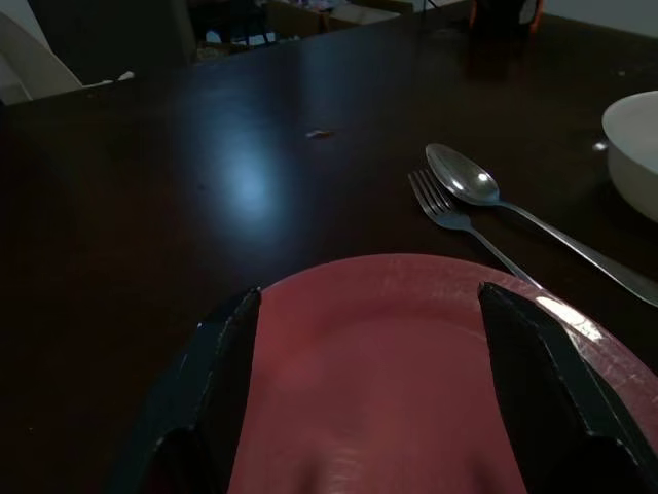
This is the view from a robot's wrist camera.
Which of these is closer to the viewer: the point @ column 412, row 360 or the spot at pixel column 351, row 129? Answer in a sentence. Out of the point @ column 412, row 360 and the spot at pixel column 351, row 129, closest to the camera is the point @ column 412, row 360.
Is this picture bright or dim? It's quite dim, with much of the scene in shadow and only a few shiny highlights.
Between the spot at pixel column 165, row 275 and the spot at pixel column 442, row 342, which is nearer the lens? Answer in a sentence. For the spot at pixel column 442, row 342 versus the spot at pixel column 165, row 275, closer to the camera is the spot at pixel column 442, row 342.
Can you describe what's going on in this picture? A gripper's two dark fingers reach over a large reddish-pink plate. A metal fork and spoon lie beside it, with part of a white bowl at the right edge. Some clutter is visible in the background.
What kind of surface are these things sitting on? A dark, glossy tabletop
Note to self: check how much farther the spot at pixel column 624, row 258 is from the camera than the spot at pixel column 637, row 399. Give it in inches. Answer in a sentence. The depth of the spot at pixel column 624, row 258 exceeds that of the spot at pixel column 637, row 399 by 3.5 in.
